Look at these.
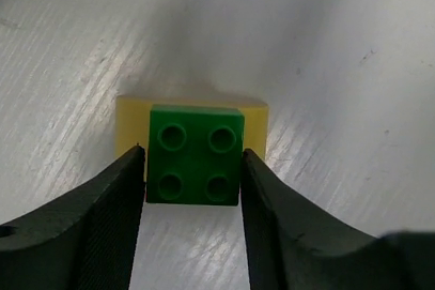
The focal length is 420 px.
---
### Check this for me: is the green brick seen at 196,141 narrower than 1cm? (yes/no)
No

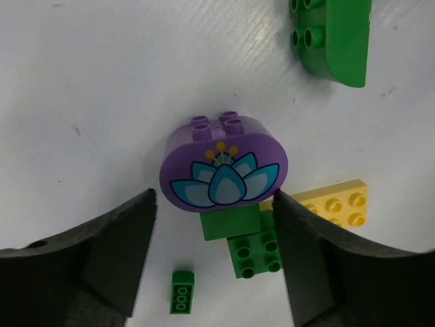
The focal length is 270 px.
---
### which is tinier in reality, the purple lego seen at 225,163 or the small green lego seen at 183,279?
small green lego

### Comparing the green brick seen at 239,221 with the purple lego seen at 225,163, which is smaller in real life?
green brick

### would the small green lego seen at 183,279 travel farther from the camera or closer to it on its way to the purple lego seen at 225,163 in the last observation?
closer

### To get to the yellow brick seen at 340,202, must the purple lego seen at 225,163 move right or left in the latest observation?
right

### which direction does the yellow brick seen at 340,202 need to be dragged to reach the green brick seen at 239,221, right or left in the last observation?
left

